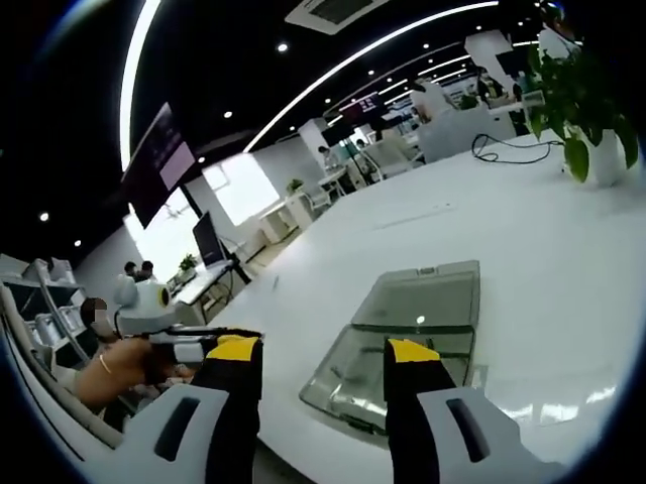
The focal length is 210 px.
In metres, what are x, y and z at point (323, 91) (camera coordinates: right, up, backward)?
(-0.006, 3.798, -4.204)

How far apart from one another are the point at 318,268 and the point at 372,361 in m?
0.37

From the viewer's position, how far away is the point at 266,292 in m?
0.63

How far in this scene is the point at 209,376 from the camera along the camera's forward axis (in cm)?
6.7

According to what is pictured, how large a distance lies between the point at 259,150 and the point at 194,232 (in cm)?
519.0

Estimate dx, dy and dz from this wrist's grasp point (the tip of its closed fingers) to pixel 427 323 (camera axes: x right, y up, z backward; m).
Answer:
(0.113, -0.025, -0.085)

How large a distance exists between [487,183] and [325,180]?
11.056ft

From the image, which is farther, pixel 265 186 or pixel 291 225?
pixel 265 186

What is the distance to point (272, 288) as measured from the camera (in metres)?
0.64

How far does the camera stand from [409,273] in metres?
0.31

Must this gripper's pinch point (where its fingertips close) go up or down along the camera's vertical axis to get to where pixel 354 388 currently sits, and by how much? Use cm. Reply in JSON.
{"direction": "down", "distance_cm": 10.9}

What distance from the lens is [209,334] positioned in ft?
0.80

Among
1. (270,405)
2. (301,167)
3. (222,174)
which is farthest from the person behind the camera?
(301,167)

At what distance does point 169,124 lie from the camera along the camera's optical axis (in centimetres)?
61.4

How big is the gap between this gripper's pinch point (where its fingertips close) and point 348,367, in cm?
15.8

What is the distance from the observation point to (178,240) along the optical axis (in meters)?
3.81

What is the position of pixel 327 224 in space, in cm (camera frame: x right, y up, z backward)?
(1.7, 10.1, -95.5)

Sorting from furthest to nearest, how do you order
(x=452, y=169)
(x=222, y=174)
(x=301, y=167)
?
1. (x=301, y=167)
2. (x=222, y=174)
3. (x=452, y=169)

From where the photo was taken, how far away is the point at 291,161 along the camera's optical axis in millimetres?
5839

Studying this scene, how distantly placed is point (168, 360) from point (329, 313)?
0.29 m

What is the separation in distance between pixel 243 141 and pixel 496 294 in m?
5.97

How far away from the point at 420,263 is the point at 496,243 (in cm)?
14.6

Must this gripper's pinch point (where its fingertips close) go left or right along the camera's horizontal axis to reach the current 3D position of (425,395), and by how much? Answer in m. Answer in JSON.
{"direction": "right", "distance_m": 0.033}

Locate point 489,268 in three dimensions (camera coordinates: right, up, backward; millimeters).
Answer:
(242, -32, -243)

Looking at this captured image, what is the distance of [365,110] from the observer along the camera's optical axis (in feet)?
7.69

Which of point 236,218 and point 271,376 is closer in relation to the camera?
point 271,376

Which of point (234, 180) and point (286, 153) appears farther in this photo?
point (286, 153)
